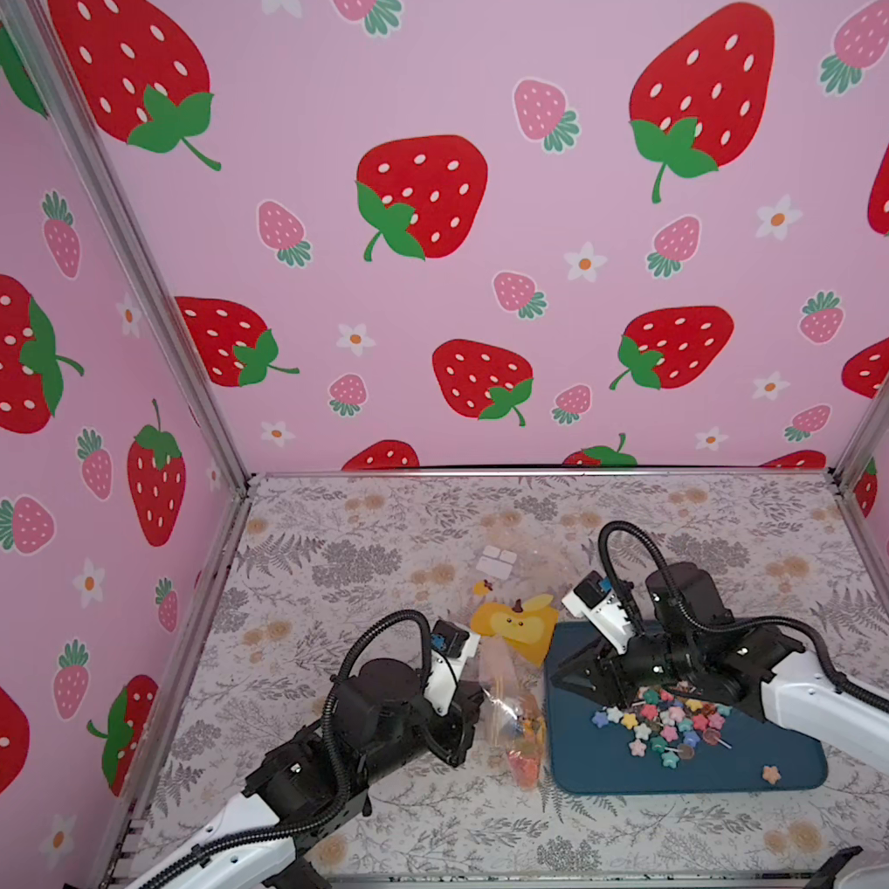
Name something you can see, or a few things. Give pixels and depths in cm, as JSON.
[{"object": "white block pieces", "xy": [493, 561], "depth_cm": 106.9}]
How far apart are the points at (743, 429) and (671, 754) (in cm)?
65.2
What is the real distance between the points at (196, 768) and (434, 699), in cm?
45.2
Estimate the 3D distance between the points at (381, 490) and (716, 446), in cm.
66.0
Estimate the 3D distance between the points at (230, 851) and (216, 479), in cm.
86.1
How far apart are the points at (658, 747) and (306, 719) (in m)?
0.51
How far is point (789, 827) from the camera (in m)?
0.84
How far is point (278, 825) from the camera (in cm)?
51.7
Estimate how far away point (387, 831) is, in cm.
83.5
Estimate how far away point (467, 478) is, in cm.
124.6
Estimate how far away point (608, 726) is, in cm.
91.0
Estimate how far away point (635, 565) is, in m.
1.11
